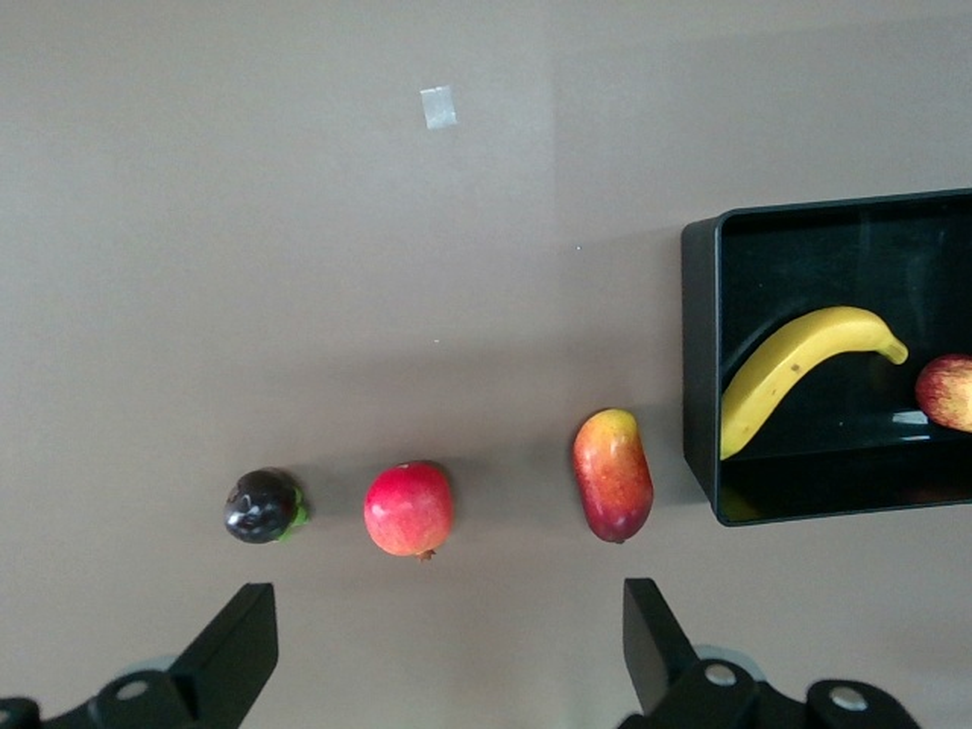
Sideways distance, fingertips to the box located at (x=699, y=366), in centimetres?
18.0 cm right.
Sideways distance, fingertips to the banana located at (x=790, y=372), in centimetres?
26.1 cm right.
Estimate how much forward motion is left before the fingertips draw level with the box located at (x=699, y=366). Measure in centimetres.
32.0 cm.
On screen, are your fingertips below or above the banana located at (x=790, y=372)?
Below.
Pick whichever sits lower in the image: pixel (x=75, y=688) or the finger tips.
Pixel (x=75, y=688).
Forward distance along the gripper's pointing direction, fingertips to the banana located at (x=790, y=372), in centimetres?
33.1 cm.
